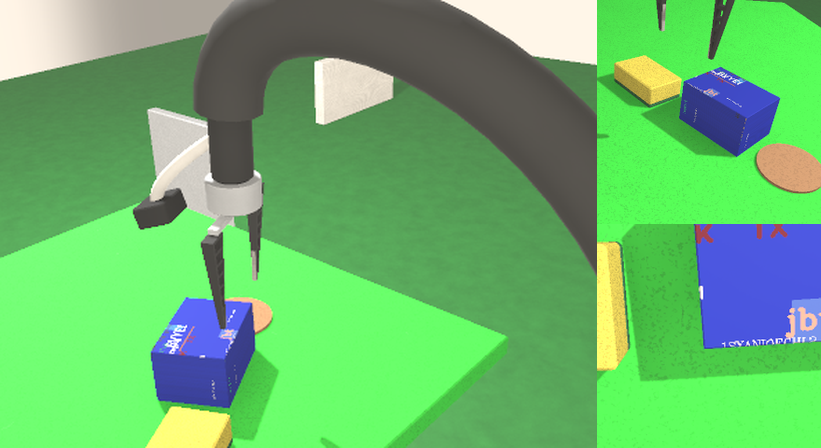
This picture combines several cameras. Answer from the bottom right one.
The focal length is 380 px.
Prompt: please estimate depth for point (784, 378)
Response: About 26.0 centimeters

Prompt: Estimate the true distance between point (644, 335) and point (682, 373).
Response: About 3.7 centimeters

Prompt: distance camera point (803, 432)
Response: About 27.1 centimeters

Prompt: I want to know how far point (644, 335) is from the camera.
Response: About 25.2 centimeters

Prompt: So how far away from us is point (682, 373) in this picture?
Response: About 25.9 centimeters

